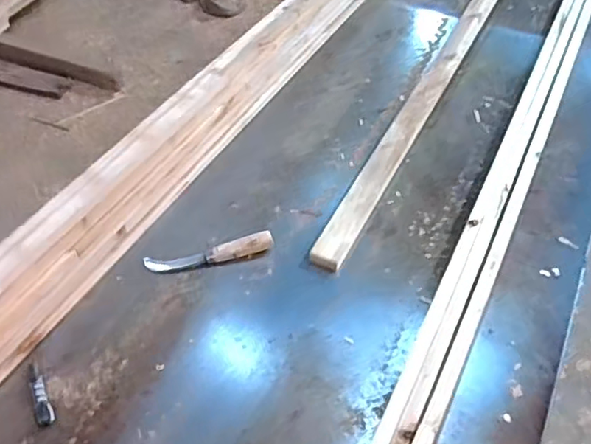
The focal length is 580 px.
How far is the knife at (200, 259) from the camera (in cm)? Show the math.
Edges: (146, 268), (273, 240)
True size parallel to the image plane ~ 18.2 cm
Size in the image = sqrt((273 - 146)**2 + (268 - 240)**2) = 130 px
Distance = focal length * true size / size in the image = 580 * 18.2 / 130 = 81.2 cm
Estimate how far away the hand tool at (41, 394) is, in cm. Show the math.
Edges: (32, 363), (47, 426)
True size parallel to the image plane ~ 7.6 cm
Size in the image = sqrt((47 - 32)**2 + (426 - 363)**2) = 65 px
Distance = focal length * true size / size in the image = 580 * 7.6 / 65 = 67.8 cm
